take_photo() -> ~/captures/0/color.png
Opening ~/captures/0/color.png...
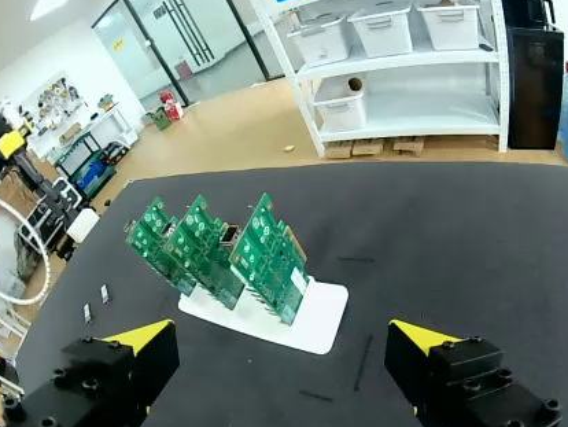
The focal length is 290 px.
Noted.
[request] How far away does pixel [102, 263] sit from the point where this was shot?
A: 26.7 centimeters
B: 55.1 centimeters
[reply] B
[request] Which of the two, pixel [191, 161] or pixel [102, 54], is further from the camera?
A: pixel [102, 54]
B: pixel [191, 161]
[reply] A
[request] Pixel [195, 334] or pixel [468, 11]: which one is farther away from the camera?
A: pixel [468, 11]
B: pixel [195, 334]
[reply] A
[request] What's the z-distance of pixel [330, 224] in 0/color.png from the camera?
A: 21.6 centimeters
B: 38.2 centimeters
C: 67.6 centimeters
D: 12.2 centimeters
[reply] B
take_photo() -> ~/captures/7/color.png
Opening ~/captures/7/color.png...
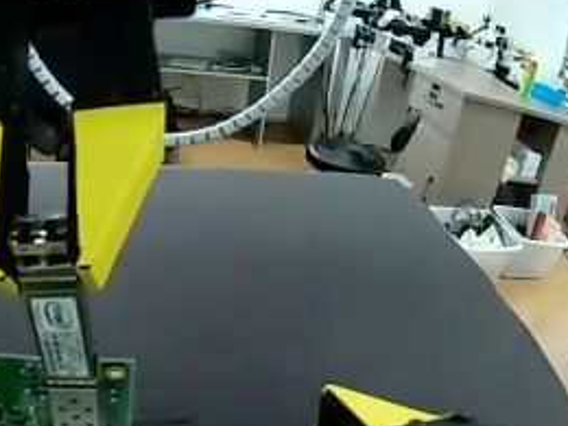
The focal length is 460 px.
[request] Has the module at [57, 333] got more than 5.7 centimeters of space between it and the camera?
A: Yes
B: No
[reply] A
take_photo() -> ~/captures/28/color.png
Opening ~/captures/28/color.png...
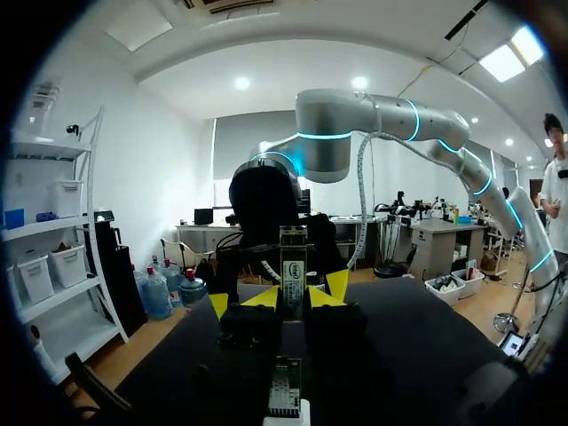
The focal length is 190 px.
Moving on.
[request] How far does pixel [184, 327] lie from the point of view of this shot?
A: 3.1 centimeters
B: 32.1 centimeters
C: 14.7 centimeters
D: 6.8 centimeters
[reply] B
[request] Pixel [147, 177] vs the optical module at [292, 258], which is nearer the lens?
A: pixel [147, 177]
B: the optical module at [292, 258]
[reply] B
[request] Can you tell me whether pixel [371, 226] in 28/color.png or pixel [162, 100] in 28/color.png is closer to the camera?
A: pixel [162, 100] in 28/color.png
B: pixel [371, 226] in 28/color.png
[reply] A
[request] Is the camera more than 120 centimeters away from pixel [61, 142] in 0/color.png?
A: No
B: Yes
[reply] B
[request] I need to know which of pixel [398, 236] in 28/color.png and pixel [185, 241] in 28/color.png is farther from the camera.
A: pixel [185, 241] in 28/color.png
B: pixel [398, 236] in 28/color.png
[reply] A
